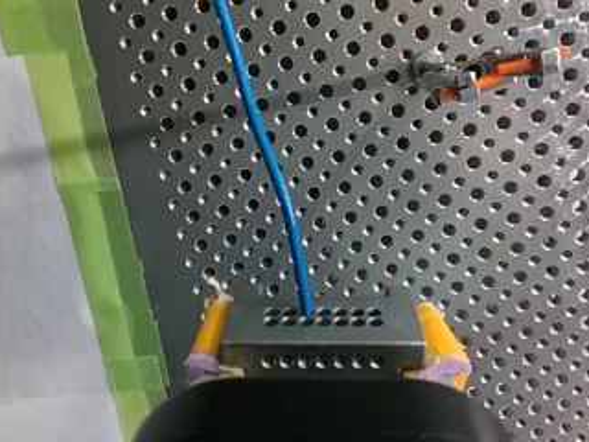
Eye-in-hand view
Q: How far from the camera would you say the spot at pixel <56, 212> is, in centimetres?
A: Depth: 37.2 centimetres.
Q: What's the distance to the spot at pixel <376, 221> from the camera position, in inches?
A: Somewhere near 13.9 inches.
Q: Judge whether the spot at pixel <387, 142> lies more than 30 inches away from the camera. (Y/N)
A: N.
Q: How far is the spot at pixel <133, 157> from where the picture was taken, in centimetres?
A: About 35.5 centimetres.
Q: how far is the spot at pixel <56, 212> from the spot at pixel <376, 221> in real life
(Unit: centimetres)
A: 21.0 centimetres or so.
